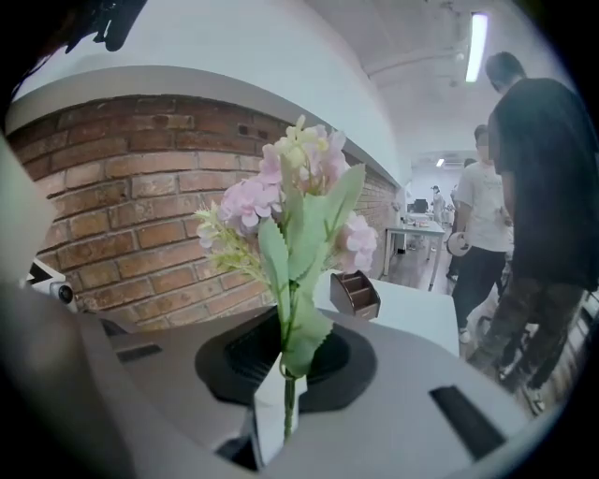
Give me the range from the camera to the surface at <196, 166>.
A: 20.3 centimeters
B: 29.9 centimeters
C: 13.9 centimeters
B
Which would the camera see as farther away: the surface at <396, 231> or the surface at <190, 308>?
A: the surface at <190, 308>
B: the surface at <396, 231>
B
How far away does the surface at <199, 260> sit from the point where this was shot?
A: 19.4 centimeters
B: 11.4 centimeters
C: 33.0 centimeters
C
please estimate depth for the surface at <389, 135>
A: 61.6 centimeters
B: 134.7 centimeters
B
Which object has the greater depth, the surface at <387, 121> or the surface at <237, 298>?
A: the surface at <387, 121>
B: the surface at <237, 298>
A
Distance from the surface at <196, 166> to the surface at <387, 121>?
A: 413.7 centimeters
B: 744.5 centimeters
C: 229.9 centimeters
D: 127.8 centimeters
C
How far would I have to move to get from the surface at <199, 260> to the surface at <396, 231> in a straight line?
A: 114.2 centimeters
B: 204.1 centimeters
B
